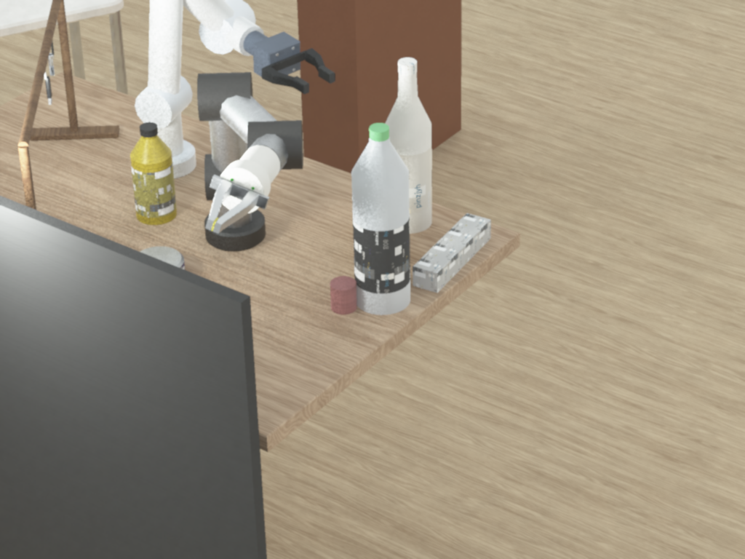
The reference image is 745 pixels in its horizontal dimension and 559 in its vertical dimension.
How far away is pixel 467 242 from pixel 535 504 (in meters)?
0.88

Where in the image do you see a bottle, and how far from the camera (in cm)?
(413, 144), 328.7 cm

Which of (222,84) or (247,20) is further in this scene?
(247,20)

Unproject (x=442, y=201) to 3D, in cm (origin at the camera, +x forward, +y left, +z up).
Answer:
(495.7, -17.2, 19.0)

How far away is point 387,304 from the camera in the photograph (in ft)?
10.40

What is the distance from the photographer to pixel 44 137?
12.032 feet

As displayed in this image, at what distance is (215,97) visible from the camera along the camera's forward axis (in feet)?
10.43

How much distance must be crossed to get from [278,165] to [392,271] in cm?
24.5

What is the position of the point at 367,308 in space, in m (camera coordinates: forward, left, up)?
(3.181, 0.007, -0.046)

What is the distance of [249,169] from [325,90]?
1887 millimetres

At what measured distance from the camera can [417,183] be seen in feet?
10.93

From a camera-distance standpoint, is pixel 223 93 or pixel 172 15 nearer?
pixel 223 93

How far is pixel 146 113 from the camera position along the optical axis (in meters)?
3.49

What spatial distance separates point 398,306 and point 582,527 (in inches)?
36.93

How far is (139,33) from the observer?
5773 millimetres

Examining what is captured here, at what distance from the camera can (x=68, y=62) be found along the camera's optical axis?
3595mm

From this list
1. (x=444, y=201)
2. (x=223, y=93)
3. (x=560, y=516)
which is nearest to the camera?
(x=223, y=93)

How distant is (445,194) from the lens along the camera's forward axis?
16.359 feet
